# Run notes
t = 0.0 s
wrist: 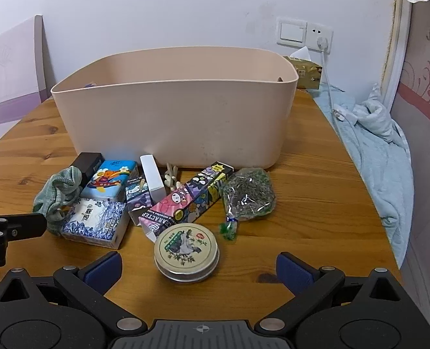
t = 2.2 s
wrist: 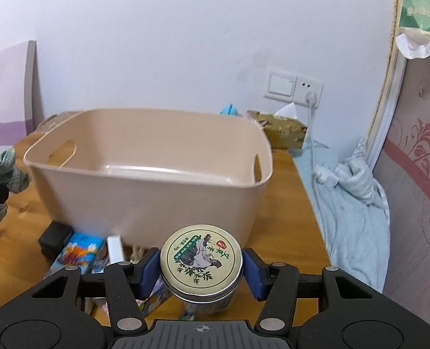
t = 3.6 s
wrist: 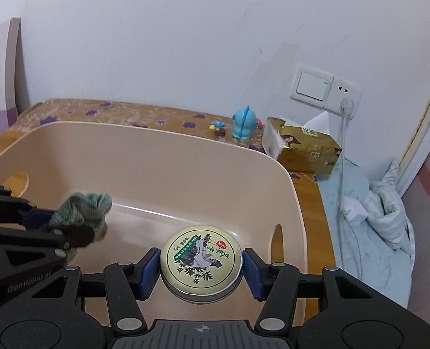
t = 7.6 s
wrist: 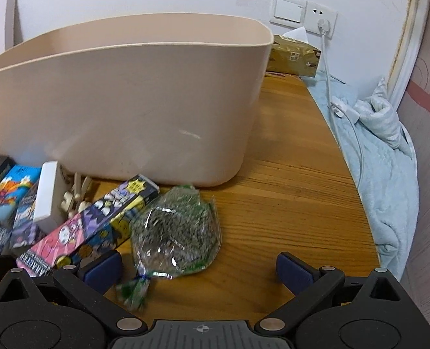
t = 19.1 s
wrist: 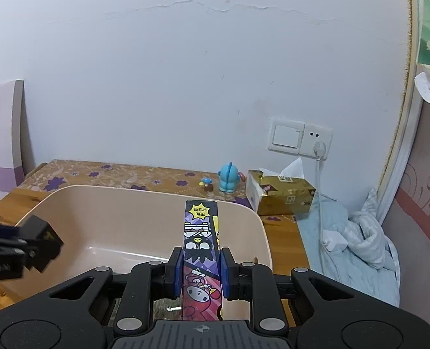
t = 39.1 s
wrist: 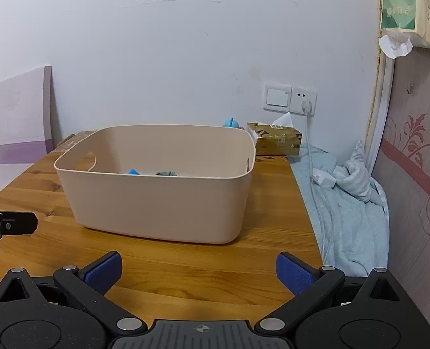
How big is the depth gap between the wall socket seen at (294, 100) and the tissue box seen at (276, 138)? 0.115 m.
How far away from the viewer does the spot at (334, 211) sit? 0.527 m.
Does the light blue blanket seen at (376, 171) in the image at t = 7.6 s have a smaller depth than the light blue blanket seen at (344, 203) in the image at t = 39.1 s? Yes.
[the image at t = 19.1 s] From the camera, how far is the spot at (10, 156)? 0.584 m.
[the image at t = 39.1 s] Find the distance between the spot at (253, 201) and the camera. 0.444 m.
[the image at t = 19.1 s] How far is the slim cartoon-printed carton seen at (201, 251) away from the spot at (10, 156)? 0.812 m.
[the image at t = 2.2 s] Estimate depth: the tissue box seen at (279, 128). 0.554 m.
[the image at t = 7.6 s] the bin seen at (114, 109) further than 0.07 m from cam Yes.
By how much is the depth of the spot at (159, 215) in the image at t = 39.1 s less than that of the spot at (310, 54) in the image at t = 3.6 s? 0.158 m.
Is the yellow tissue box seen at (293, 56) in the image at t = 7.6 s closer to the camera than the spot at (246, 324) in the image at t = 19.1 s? No.
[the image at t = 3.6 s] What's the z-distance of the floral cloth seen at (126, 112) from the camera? 0.542 m.
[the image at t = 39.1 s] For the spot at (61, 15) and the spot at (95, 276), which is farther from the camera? The spot at (61, 15).
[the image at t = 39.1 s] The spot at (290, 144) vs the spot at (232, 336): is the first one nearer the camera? No.
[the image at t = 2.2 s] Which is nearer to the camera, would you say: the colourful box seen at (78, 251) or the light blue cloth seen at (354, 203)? The colourful box.
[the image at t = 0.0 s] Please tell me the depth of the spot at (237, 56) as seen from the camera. 0.374 m.
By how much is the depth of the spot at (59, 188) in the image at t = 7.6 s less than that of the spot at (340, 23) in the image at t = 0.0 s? 0.404 m.
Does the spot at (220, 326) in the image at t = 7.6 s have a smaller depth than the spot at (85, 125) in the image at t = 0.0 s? Yes.
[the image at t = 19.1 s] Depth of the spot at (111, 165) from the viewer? 0.670 m.
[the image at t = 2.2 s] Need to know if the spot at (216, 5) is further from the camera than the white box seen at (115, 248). Yes.
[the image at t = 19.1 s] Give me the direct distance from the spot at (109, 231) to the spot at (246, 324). 0.347 m.
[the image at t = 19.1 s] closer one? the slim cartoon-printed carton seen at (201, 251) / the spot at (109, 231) The slim cartoon-printed carton seen at (201, 251).
